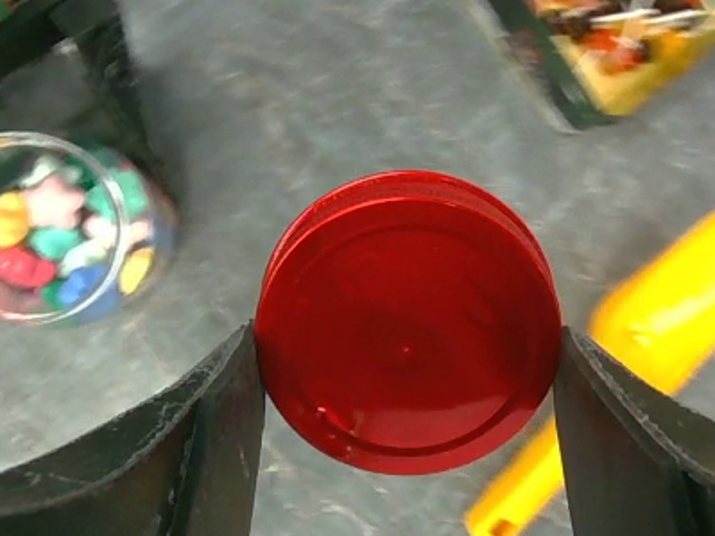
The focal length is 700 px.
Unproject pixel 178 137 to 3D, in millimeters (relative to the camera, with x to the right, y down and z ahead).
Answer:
(-89, -66, 361)

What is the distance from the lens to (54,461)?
0.09 meters

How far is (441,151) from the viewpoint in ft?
1.25

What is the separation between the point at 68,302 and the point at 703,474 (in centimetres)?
27.2

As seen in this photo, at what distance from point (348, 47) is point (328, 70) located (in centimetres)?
1.7

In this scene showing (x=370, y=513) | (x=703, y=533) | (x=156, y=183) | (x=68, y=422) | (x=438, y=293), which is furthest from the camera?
(x=370, y=513)

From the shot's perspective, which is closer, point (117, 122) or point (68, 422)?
point (117, 122)

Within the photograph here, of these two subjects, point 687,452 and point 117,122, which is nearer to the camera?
point 687,452

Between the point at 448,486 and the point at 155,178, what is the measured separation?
22.5 centimetres

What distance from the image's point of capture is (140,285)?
1.103ft

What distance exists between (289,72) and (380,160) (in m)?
0.07

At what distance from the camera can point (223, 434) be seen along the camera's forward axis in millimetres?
113

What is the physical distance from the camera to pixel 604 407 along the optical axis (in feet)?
0.34

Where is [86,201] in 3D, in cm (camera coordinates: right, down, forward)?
(-11.0, -2.7, 29.7)

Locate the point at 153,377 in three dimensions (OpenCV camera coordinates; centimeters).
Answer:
(-10.2, 5.5, 36.4)

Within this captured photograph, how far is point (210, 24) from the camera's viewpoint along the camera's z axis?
0.36 metres

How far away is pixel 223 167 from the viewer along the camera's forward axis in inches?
14.34

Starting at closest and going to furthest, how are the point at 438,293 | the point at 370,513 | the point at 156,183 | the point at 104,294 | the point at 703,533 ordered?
1. the point at 703,533
2. the point at 438,293
3. the point at 104,294
4. the point at 156,183
5. the point at 370,513

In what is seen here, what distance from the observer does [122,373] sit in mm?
361

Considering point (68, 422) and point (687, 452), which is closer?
point (687, 452)

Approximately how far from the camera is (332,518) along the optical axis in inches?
14.97

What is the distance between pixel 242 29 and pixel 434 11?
0.338ft

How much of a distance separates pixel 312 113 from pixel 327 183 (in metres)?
0.04
